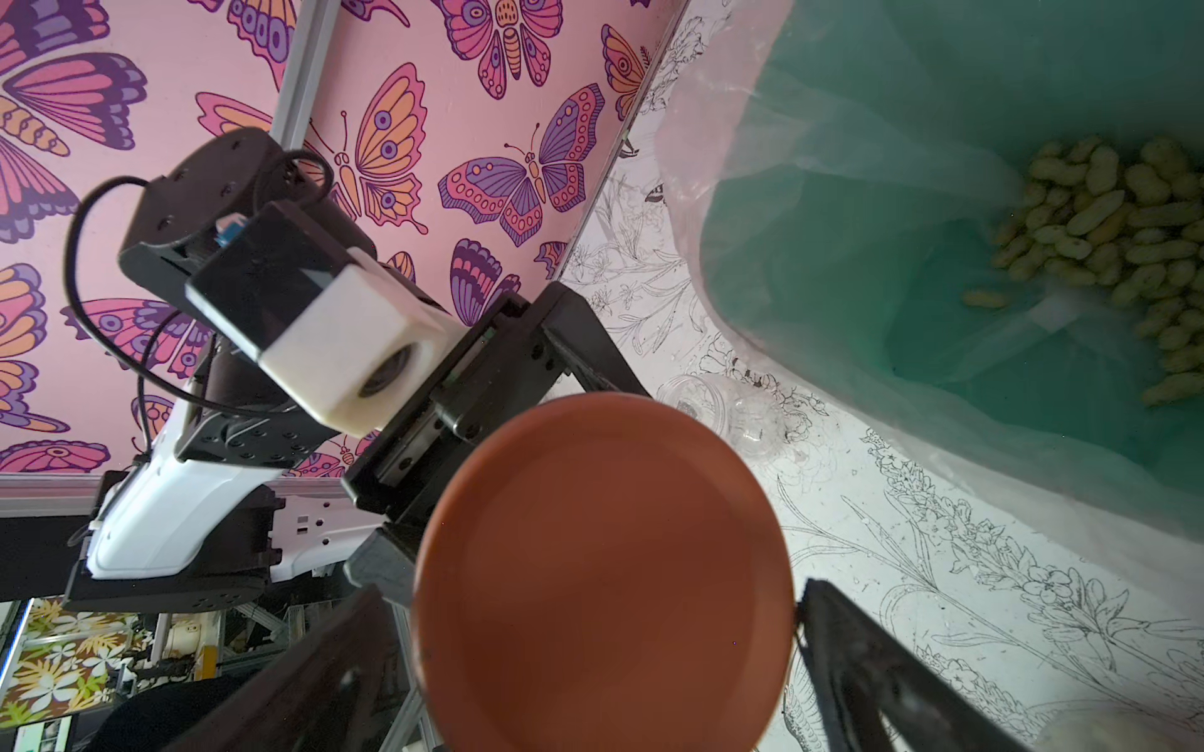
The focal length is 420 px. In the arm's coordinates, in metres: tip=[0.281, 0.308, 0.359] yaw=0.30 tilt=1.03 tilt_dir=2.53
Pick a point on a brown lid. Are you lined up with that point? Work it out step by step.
Brown lid: pixel (599, 572)
Going straight down, the gripper lands at: (594, 610)
Error right in the image ~ 0.009 m
Error up in the image ~ 0.009 m
Image right, in the arm's axes = (cos(yaw), sin(yaw)) = (cos(0.30), sin(0.30)) = (0.955, 0.296)
Image up, in the arm's axes = (-sin(yaw), cos(yaw)) = (-0.296, 0.955)
Move = error right * image right + error up * image up = 0.009 * (0.955, 0.296) + 0.009 * (-0.296, 0.955) = (0.006, 0.011) m
Target = tip + move = (0.281, 0.308) + (0.006, 0.011) = (0.287, 0.319) m
Distance to move = sqrt(0.006**2 + 0.011**2) = 0.013 m
Lined up (within 0.02 m)? 0.013 < 0.02, so yes
